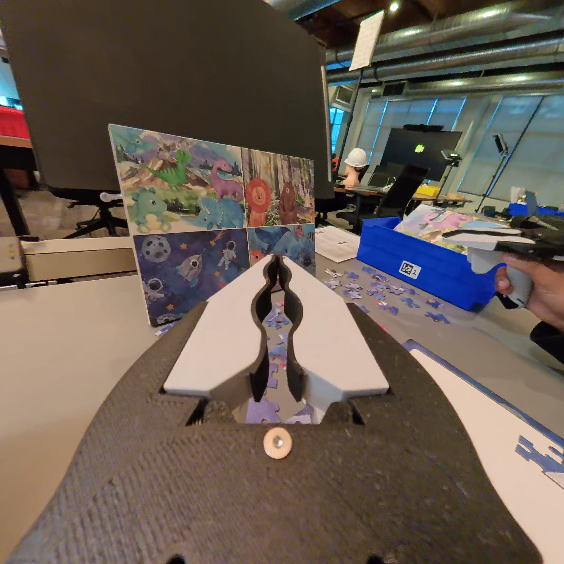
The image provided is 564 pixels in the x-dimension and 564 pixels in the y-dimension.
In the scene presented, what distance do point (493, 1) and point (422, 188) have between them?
247.8 cm

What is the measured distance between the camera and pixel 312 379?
0.07 m

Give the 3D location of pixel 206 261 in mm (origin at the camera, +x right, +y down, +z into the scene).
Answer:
(-102, -28, 322)

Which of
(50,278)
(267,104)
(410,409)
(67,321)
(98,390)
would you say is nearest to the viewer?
(410,409)

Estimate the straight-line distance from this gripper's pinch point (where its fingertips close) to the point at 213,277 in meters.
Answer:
0.20

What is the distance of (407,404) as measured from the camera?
61 mm

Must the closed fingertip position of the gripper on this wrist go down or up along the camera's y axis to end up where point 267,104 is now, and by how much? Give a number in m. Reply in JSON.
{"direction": "up", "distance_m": 0.277}

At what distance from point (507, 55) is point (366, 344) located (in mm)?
5808

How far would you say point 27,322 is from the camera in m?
0.26

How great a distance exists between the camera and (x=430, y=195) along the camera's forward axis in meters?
3.72

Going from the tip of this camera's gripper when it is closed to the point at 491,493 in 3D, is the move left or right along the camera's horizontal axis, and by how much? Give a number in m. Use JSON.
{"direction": "right", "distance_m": 0.041}

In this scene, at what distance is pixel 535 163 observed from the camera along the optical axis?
15.871 ft

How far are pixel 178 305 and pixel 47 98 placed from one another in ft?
0.79

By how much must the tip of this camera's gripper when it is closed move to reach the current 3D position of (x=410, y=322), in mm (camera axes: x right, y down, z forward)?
(216, 83, 246)

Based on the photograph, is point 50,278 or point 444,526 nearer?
point 444,526

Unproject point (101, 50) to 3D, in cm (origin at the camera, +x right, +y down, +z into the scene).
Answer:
(-19.3, -24.8, 25.3)

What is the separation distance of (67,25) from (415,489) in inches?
16.72

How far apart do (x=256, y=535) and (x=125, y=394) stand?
1.80 inches

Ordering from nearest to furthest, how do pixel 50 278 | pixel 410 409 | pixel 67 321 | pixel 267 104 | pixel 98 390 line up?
pixel 410 409
pixel 98 390
pixel 67 321
pixel 50 278
pixel 267 104

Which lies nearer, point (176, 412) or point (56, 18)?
point (176, 412)

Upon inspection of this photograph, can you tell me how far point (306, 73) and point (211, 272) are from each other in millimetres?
415

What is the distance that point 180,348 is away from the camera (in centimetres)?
7.6

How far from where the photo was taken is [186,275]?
1.001ft

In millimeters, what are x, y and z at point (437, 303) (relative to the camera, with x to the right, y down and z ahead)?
(314, 44, 478)

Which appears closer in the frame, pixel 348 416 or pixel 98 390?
pixel 348 416

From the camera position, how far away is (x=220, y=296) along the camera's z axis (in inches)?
3.90

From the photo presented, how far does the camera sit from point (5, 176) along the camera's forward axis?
49.38 inches
